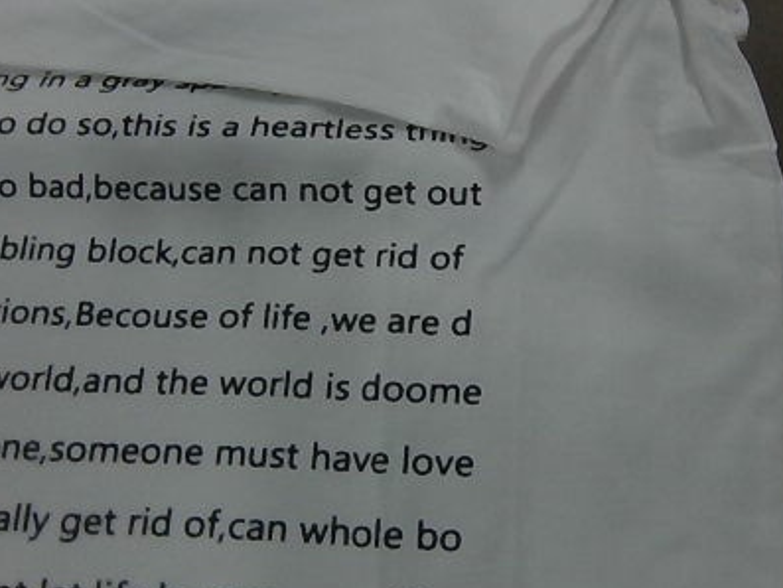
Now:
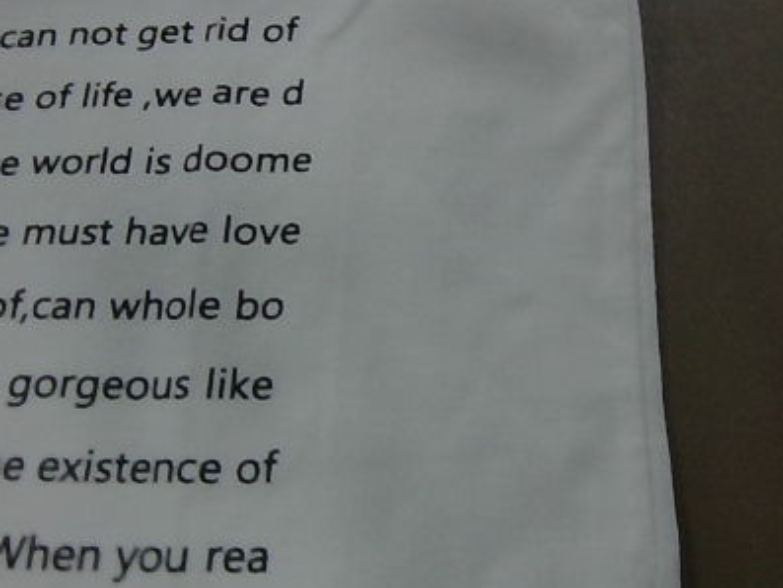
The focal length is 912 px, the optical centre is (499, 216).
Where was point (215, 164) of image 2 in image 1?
[393, 394]
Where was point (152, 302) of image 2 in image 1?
[339, 528]
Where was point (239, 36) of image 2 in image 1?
[408, 263]
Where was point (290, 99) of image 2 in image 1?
[459, 330]
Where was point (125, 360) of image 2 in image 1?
[316, 582]
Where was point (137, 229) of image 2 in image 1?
[321, 455]
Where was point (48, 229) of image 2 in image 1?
[238, 451]
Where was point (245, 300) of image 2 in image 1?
[425, 531]
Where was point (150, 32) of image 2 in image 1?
[324, 254]
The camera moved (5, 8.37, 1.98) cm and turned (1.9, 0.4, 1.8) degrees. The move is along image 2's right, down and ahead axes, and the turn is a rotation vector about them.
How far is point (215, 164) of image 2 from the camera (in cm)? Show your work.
In image 1: (393, 394)
Lens distortion: small
Corrected for the turn = (393, 394) rotated by (-1.9, -0.4, -1.8) degrees = (392, 429)
Shift in y = 429 − 164 = 265 px
Pixels from centre = 429 − 216 = 213 px
Depth = (focal length × move down − pixels from centre × move ahead) ÷ shift = (912 × 8.37 − 213 × 1.98) ÷ 265 = (7633.44 − 421.74) ÷ 265 = 7211.7 ÷ 265 = 27.2 cm
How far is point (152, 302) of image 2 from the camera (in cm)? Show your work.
In image 1: (339, 528)
Lens distortion: small
Corrected for the turn = (339, 528) rotated by (-1.9, -0.4, -1.8) degrees = (341, 568)
Shift in y = 568 − 302 = 266 px
Pixels from centre = 568 − 216 = 352 px
Depth = (focal length × move down − pixels from centre × move ahead) ÷ shift = (912 × 8.37 − 352 × 1.98) ÷ 266 = (7633.44 − 696.96) ÷ 266 = 6936.48 ÷ 266 = 26.1 cm
